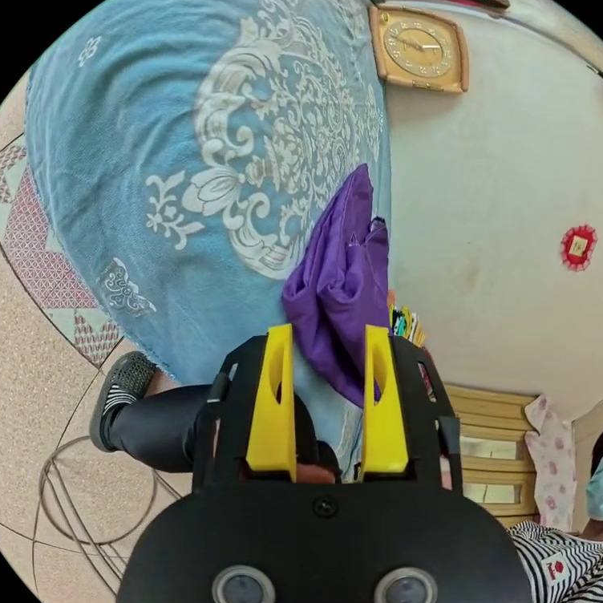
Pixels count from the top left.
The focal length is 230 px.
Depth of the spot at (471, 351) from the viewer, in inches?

The distance between the lens and the spot at (471, 351) is 47.3 inches.

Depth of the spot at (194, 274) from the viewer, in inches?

The distance between the lens and the spot at (194, 274) is 6.1 inches.

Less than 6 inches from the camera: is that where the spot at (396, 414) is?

yes

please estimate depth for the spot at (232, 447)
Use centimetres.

The distance between the lens and the spot at (232, 447) is 6.2 centimetres.

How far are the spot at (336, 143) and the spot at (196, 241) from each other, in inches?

Measured point to point, the spot at (336, 143) and the spot at (196, 241) are 9.7 inches apart.

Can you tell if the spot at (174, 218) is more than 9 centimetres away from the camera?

yes

